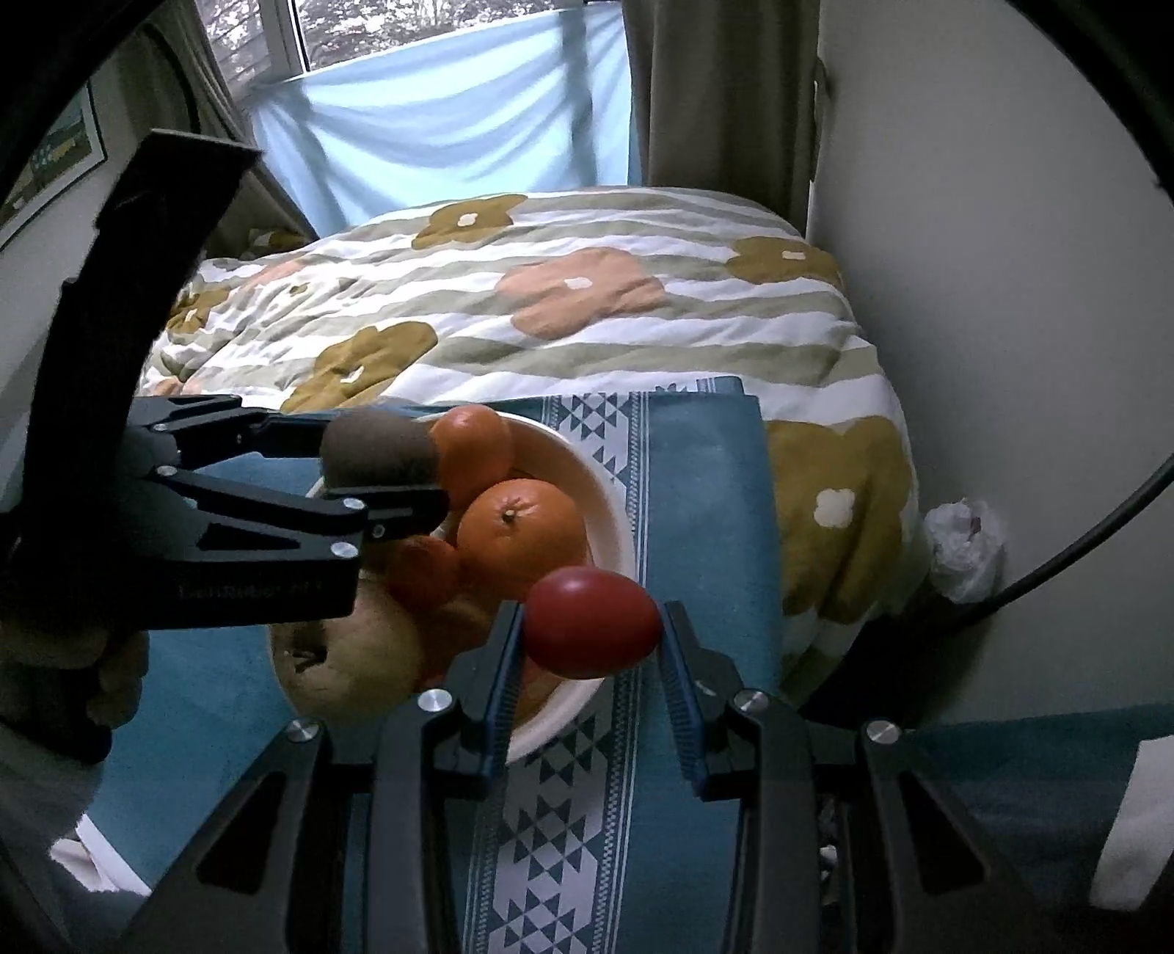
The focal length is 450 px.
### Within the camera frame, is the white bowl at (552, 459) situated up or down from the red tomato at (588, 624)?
up

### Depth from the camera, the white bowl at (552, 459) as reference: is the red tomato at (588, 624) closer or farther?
closer

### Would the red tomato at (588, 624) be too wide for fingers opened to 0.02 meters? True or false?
true

